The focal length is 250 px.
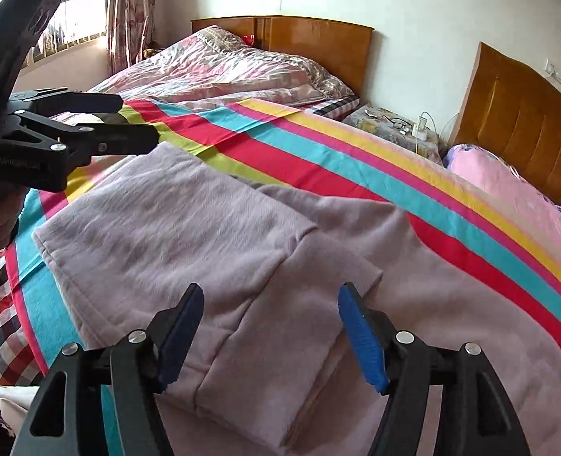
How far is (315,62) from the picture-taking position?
1.253 metres

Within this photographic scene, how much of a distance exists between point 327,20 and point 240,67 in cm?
62.3

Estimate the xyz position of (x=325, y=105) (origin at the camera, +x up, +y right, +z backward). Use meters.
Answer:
(0.602, 0.227, -1.108)

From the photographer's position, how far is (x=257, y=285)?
0.162 metres

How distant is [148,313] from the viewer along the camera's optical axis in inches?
5.97

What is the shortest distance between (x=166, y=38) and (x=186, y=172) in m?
2.548

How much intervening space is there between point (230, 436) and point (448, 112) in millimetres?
1619

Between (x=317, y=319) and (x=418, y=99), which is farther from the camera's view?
(x=418, y=99)

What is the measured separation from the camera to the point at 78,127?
0.090 metres

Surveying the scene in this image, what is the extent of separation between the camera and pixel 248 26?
1.351m

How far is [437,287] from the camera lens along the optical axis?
19.7 cm

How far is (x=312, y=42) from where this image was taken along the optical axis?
48.93 inches

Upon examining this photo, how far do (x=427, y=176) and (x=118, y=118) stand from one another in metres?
0.593

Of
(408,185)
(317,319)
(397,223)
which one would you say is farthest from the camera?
(408,185)

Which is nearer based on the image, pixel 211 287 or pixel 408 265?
pixel 211 287

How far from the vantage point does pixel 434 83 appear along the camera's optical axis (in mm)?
1043

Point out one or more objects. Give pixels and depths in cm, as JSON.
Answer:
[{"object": "soft mauve fleece pants", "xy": [196, 242], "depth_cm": 19.7}, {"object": "striped bedsheet", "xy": [349, 153], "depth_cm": 37.8}]

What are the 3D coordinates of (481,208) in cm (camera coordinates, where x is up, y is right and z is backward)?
(3.3, 34.6, -32.4)
